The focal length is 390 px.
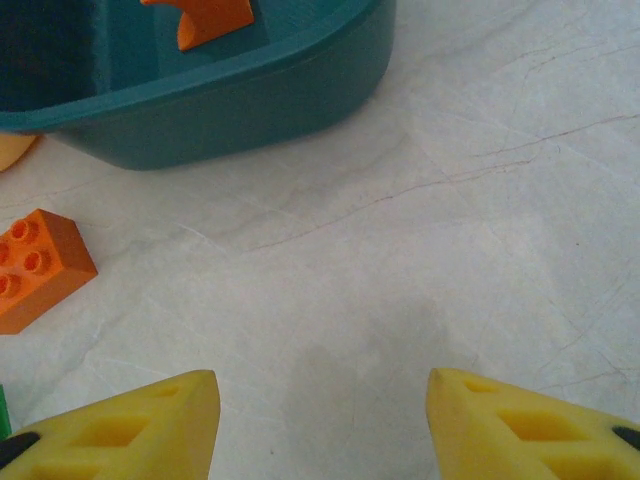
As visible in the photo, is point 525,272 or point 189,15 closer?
point 525,272

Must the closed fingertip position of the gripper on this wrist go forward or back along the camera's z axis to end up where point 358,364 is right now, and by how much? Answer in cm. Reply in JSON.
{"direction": "forward", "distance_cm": 4.9}

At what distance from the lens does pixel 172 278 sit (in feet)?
0.54

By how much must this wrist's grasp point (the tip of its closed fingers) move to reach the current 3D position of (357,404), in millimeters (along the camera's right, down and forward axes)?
(13, 23, 46)

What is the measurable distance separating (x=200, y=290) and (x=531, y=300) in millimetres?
124

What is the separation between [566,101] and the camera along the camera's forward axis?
14.7 cm

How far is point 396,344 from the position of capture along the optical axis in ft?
0.46

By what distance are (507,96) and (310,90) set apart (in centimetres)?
8.1

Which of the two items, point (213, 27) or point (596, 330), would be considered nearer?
point (596, 330)

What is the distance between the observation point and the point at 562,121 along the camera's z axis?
145 mm

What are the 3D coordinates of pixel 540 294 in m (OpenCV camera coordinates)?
(0.077, 0.018, 0.134)

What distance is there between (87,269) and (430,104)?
15.9 centimetres

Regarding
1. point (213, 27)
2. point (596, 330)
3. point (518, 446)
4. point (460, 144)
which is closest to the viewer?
point (518, 446)

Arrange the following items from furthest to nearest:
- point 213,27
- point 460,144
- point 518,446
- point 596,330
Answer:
point 213,27
point 460,144
point 596,330
point 518,446

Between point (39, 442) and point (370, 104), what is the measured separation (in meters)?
0.15

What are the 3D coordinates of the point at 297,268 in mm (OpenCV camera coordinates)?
(-7, 11, 154)

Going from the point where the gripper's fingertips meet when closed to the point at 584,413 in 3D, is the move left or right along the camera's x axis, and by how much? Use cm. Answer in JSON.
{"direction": "right", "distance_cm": 4.5}

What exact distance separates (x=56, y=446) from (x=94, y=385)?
11.8cm

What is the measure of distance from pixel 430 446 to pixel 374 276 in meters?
0.06

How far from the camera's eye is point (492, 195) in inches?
5.70

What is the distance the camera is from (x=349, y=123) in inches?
6.42

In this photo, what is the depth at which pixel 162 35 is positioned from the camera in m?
0.19

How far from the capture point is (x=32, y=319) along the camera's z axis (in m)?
0.17

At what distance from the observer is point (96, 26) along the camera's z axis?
0.20 metres

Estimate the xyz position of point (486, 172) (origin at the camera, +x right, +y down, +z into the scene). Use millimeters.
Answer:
(64, -26, 147)

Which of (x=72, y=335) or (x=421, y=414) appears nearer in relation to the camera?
(x=421, y=414)

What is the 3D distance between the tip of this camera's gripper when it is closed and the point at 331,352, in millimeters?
52
